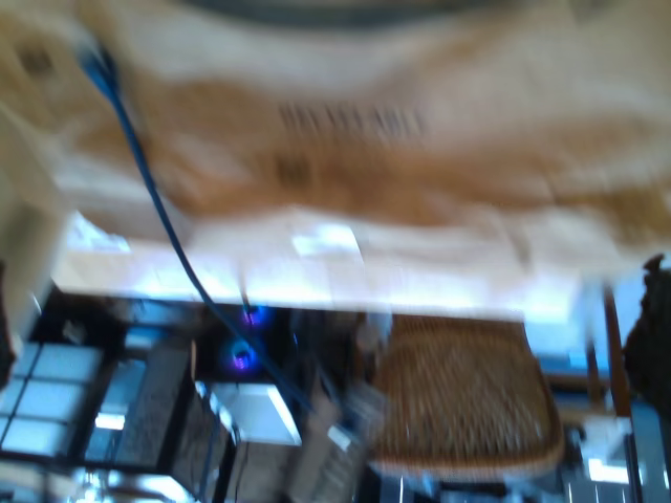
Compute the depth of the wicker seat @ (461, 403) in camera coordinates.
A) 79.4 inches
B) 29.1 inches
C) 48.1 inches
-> C
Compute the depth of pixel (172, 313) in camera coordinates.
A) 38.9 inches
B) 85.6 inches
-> B
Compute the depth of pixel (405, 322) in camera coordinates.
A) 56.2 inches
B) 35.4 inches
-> A
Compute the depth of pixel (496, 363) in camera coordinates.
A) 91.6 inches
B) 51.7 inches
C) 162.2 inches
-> B
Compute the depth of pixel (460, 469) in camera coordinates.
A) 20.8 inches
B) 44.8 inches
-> B
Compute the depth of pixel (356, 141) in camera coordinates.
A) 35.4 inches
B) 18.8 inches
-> B
